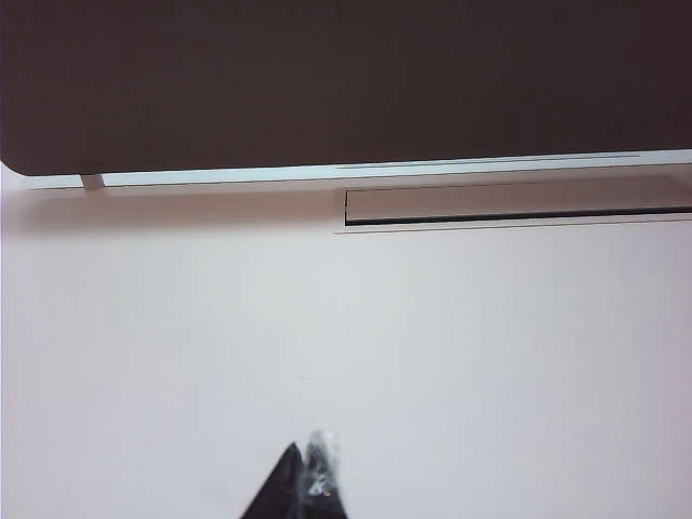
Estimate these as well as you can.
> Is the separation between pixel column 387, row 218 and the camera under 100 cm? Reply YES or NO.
YES
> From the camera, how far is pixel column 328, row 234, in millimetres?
492 mm
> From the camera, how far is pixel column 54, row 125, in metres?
0.567 m
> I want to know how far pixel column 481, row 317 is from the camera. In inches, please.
14.4 in
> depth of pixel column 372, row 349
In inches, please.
13.3 in
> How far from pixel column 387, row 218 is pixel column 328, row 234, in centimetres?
6.8 cm
